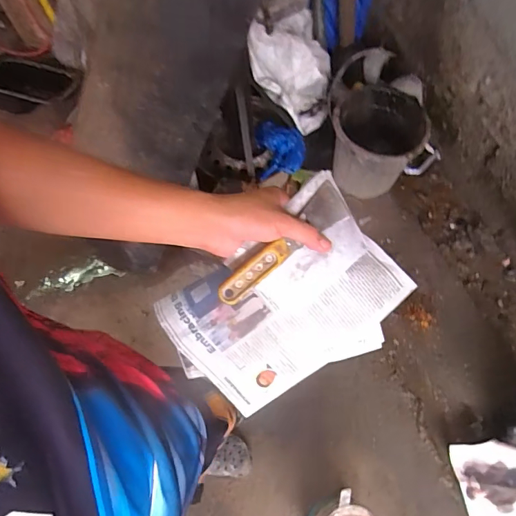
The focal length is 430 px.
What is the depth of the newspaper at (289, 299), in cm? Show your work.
Endpoints: (200, 375), (371, 238)
Actual size ≈ 26.0 cm
Size in pixels = √((371 - 200)² + (375 - 238)²) = 219 px
Depth = focal length · actual size / size in pixels = 430 · 26.0 / 219 = 51.1 cm
